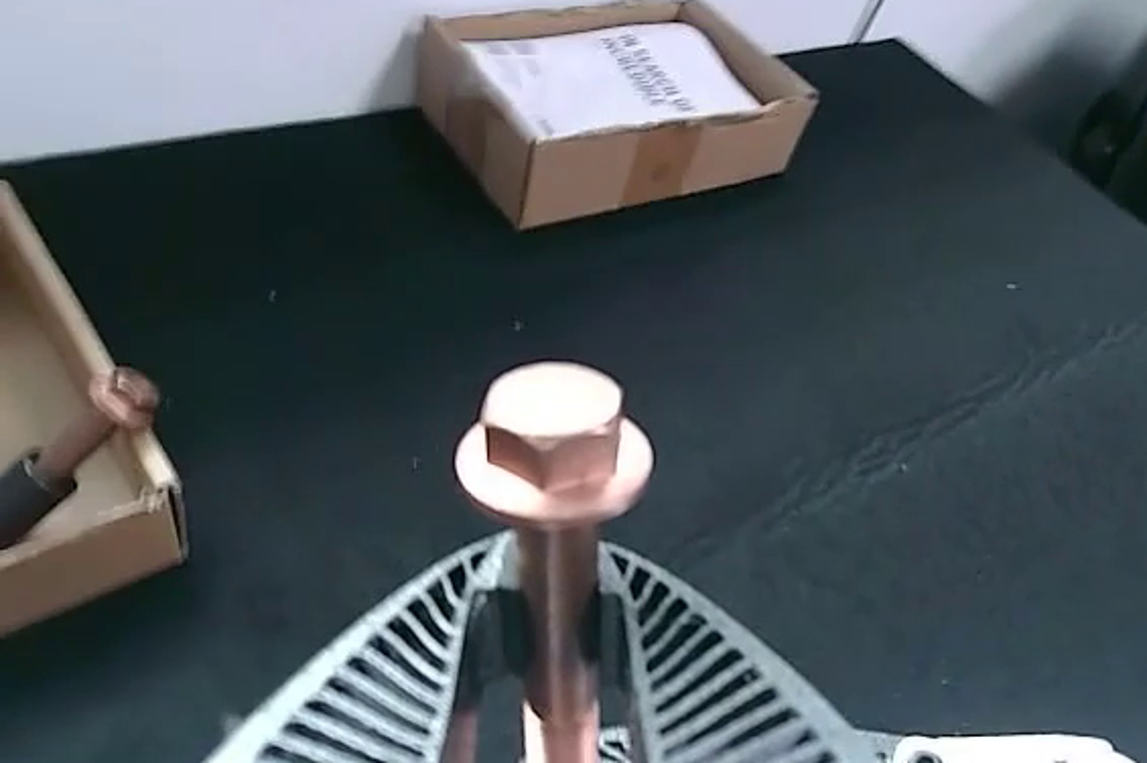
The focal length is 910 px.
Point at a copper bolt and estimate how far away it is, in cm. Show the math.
Pixel: (124, 396)
Edges: (37, 459), (151, 382)
Span in pixels = sqrt((151 - 37)^2 + (459 - 382)^2) = 138 px
Physical span ≈ 3.9 cm
Distance = focal length * physical span / span in pixels = 910 * 3.9 / 138 = 25.7 cm
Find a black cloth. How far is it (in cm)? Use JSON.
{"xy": [971, 437], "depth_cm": 42.8}
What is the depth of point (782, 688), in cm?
8.9
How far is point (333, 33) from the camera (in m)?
0.435
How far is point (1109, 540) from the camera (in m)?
0.405
